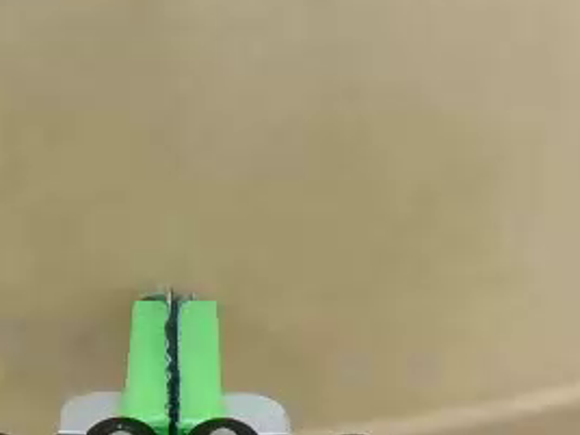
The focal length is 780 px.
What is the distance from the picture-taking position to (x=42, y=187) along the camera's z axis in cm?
13.0

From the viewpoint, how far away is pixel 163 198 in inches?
5.36

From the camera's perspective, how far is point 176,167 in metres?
0.134

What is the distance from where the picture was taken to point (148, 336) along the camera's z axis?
0.130m
